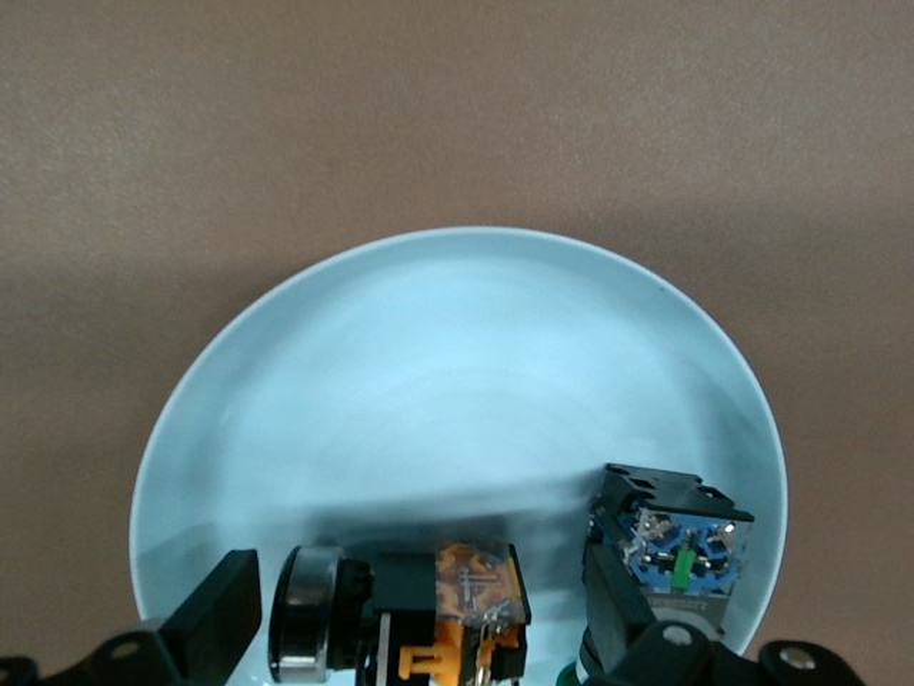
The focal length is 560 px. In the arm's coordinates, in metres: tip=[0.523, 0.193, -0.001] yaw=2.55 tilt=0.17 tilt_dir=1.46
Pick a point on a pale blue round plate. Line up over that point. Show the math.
Pale blue round plate: at (436, 385)
Where the gripper would land: (426, 558)
Error right in the image: about 0.004 m
Error up in the image: about 0.051 m
Image right, in the arm's axes = (cos(yaw), sin(yaw)) = (cos(2.55), sin(2.55)) = (-0.830, 0.558)
Image up, in the arm's axes = (-sin(yaw), cos(yaw)) = (-0.558, -0.830)
Move = error right * image right + error up * image up = 0.004 * (-0.830, 0.558) + 0.051 * (-0.558, -0.830) = (-0.032, -0.040) m
New position = tip + move = (0.523, 0.193) + (-0.032, -0.040) = (0.491, 0.153) m
Length of the move = sqrt((-0.032)^2 + (-0.040)^2) = 0.051 m
Lined up already (within 0.02 m)? 0.051 >= 0.02, so no
